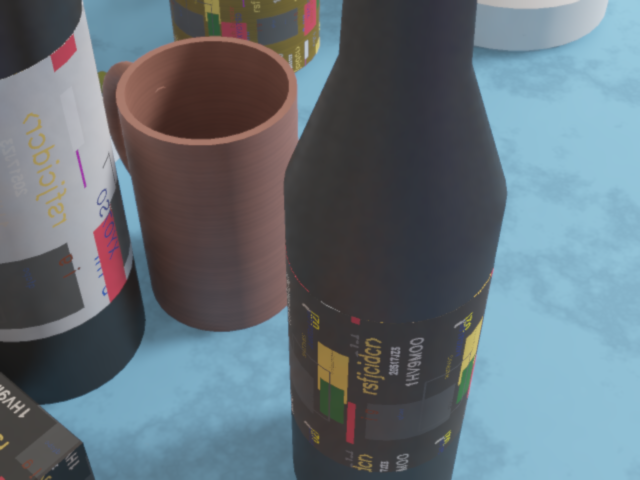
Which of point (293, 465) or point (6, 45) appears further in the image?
point (293, 465)

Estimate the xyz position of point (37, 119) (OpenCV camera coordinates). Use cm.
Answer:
(-8.4, -3.6, 28.0)

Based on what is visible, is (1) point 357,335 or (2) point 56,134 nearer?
(1) point 357,335

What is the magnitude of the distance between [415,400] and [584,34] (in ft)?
1.106

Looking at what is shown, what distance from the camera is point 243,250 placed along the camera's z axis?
1.183 feet

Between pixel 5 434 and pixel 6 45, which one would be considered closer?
pixel 6 45

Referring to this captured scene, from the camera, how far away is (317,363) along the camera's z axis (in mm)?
274

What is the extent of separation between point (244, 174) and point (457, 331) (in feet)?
0.362

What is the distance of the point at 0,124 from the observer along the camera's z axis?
0.895ft

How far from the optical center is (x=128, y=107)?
1.144ft

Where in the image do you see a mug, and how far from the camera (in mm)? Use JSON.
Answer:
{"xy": [208, 183], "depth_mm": 333}

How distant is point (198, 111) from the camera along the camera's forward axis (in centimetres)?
38.7

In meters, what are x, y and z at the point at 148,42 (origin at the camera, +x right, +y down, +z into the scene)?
(-0.099, -0.114, 0.542)

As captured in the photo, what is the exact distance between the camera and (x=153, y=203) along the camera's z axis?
1.147ft

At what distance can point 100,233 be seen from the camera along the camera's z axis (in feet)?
1.079

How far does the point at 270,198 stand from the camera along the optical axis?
0.350 m

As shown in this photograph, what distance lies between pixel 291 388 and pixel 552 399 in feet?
0.389

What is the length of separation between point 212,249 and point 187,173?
39mm
